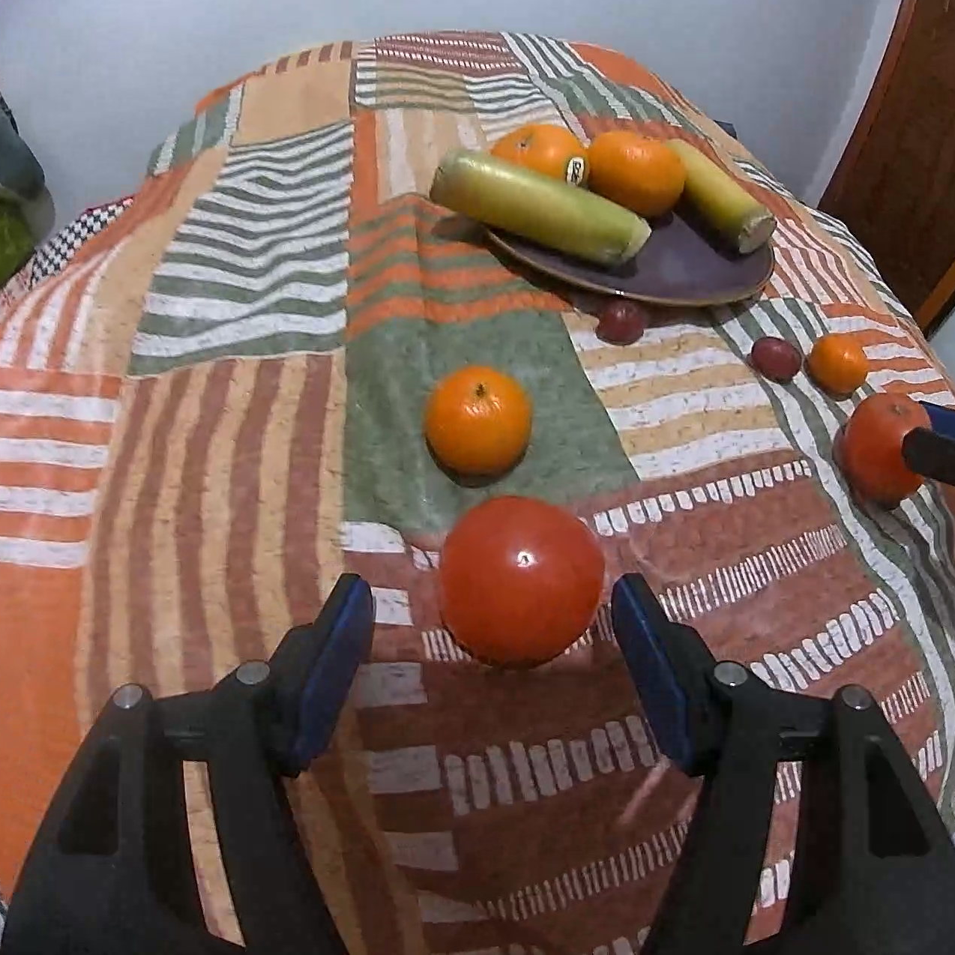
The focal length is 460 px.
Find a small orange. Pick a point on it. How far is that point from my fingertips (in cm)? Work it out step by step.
Where the fingertips would meet: at (494, 584), depth ≈ 13.1 cm
Small orange: at (477, 411), depth ≈ 15.1 cm
Ahead = object depth - fingertip depth = 15.1 - 13.1 = 2.0 cm
Right of the fingertips ≈ -0.5 cm
Down from the fingertips ≈ -5.2 cm
Distance = √(ahead² + right² + down²) = √(2.0² + (-0.5)² + (-5.2)²) = 5.6 cm
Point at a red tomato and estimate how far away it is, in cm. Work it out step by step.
Position in the image: (519, 567)
Opposite edges: (505, 664), (533, 499)
Apparent size = √((533 - 505)² + (664 - 499)²) = 167 px
Actual size ≈ 4.5 cm
Depth = focal length · actual size / apparent size = 460 · 4.5 / 167 = 12.4 cm
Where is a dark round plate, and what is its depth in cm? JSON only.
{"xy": [678, 266], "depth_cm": 24.0}
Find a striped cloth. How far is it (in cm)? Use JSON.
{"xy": [194, 435], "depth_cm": 16.2}
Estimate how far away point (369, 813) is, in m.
0.093
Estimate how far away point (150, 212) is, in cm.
24.8
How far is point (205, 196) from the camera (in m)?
0.244
